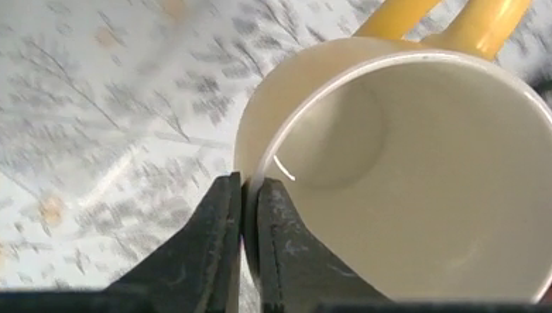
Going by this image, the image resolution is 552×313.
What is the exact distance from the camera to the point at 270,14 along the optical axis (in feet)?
1.18

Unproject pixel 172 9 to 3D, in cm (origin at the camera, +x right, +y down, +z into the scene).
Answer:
(-5.9, -8.4, 34.0)

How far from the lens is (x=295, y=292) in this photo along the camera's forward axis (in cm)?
7.9

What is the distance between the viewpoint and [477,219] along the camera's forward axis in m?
0.17

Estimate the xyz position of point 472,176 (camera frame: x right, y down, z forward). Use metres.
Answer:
(0.056, 0.006, 0.175)

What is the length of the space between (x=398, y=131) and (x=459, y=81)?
1.74 inches

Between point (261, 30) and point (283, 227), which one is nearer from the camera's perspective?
point (283, 227)

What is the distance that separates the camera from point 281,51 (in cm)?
36.4

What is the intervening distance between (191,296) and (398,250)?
117mm

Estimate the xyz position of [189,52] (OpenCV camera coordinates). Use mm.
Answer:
(-50, -60, 347)

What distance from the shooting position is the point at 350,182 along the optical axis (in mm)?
207

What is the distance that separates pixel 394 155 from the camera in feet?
0.66

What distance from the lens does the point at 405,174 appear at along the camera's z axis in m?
0.20

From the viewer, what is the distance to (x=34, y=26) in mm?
318

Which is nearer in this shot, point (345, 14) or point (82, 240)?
point (82, 240)

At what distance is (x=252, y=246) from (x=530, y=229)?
0.08m

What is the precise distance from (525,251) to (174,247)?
0.10 metres

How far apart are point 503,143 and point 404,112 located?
3.8 centimetres

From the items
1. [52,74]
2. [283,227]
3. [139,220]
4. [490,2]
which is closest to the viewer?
[283,227]

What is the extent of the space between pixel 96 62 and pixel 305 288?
0.28 meters

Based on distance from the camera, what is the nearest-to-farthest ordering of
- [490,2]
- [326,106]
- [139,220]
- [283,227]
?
[283,227], [490,2], [326,106], [139,220]

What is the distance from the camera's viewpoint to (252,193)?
0.13 meters

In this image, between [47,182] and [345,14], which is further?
[345,14]
